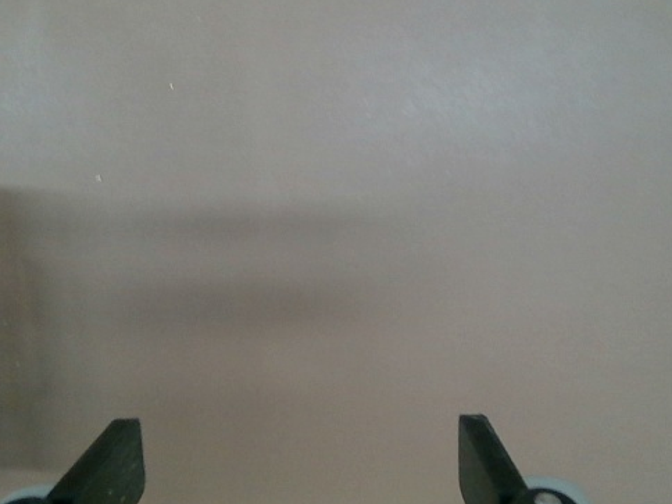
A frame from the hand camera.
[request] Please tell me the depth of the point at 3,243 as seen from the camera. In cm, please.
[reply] 62.9 cm from the camera.
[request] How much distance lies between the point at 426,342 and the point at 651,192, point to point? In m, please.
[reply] Estimated: 0.290 m.
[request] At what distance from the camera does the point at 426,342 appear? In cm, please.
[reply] The depth is 61.6 cm.
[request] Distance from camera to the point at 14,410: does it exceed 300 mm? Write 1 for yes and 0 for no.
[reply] 1
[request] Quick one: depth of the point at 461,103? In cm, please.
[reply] 56.0 cm.
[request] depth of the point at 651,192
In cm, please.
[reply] Around 56.4 cm.
